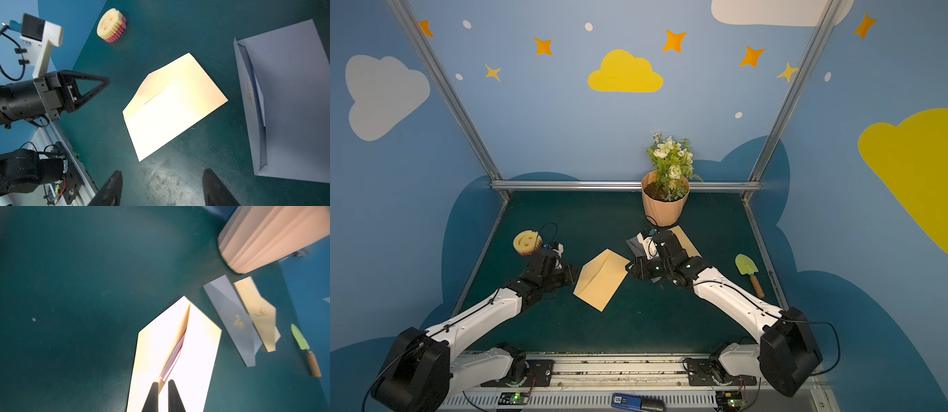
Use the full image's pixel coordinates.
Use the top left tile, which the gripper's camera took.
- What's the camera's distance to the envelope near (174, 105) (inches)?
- 11.6 inches.
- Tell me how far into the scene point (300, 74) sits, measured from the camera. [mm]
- 213 millimetres.
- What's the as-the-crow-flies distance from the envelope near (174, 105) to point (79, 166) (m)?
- 0.334 metres.
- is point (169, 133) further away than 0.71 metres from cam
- No.
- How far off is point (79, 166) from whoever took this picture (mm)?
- 386 millimetres.
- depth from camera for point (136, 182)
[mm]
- 290 millimetres.
